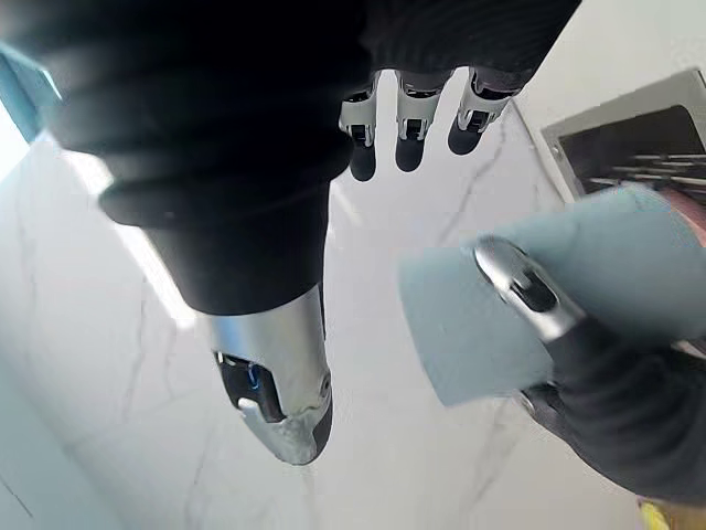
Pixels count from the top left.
Input: Between pixel column 600, row 254 and pixel column 99, row 456, how far is it in cm? Reply in plain English.
Output: Straight-line distance, pixel column 99, row 456 to pixel column 600, row 254: 113 centimeters.
Input: How far does the camera sit from the cup seen at column 609, row 260 in cm? Reply in plain English.
Output: The distance from the camera to the cup seen at column 609, row 260 comes out to 17 centimeters.
Input: I want the one farther from the camera, pixel column 611, row 422 or pixel column 374, row 201. Reply in plain English.
Output: Out of pixel column 611, row 422 and pixel column 374, row 201, the one further from the camera is pixel column 374, row 201.
Input: What's the camera depth reading for pixel column 600, row 254 in cm? Reply in plain English.
Output: In this image, the depth of pixel column 600, row 254 is roughly 17 centimeters.
